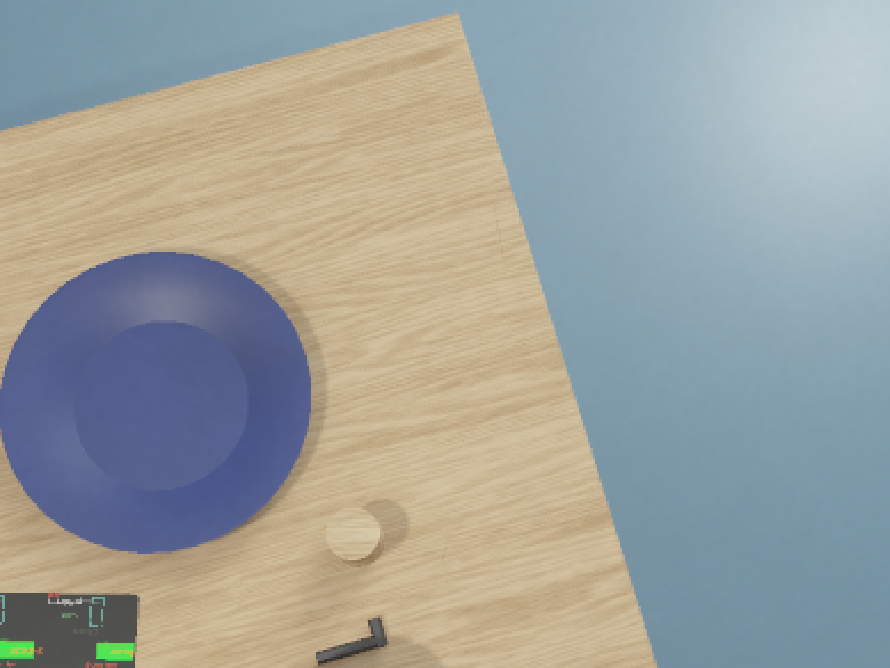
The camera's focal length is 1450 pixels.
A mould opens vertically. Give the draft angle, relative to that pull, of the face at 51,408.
about 69 deg
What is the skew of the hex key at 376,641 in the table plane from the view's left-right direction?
about 15 deg
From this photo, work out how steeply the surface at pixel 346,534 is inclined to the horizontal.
about 0 deg
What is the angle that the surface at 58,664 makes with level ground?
about 0 deg
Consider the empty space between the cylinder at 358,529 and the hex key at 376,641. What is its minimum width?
about 3 cm
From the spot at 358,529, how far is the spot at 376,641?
about 7 cm
